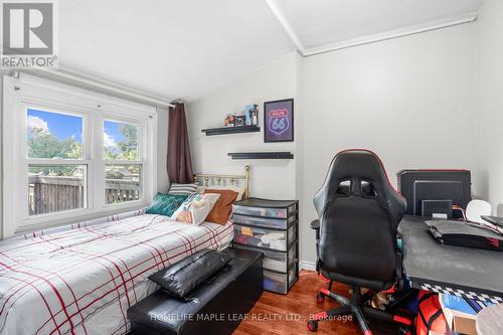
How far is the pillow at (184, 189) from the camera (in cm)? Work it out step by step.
Opposite edges: (168, 189), (198, 189)
True span ≈ 38.3 cm
Apparent span = 198 − 168 = 30 px
Focal length ≈ 230 px
Depth = focal length × true span ÷ apparent span = 230 × 38.3 ÷ 30 = 293.6 cm
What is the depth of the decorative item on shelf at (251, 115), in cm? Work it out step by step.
Opposite edges: (251, 104), (251, 125)
True span ≈ 25.5 cm
Apparent span = 125 − 104 = 21 px
Depth = focal length × true span ÷ apparent span = 230 × 25.5 ÷ 21 = 279.3 cm
